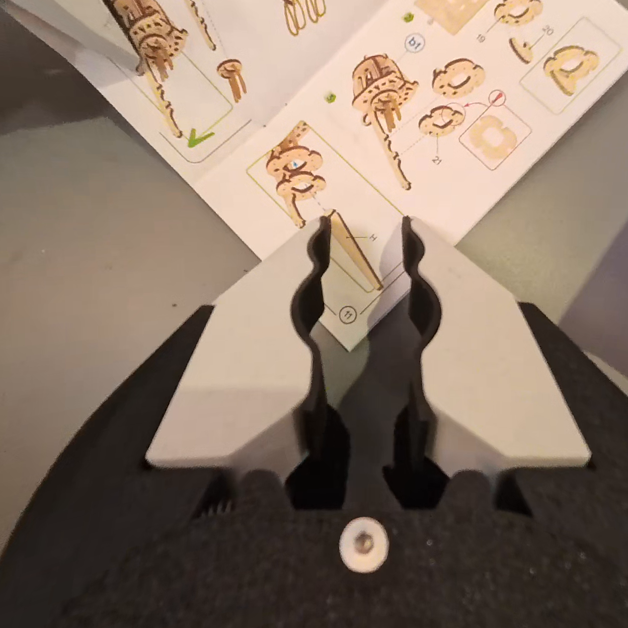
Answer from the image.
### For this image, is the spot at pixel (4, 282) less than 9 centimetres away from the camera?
No

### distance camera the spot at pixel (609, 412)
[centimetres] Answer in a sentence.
From the lens, the spot at pixel (609, 412) is about 6.6 centimetres away.

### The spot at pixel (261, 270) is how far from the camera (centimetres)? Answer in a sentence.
The range from the camera to the spot at pixel (261, 270) is 10.8 centimetres.

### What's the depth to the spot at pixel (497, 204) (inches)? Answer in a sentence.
The range from the camera to the spot at pixel (497, 204) is 5.6 inches.

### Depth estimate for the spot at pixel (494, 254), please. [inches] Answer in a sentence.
Seen from the camera, the spot at pixel (494, 254) lies at a depth of 5.6 inches.

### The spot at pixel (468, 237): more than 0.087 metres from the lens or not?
Yes

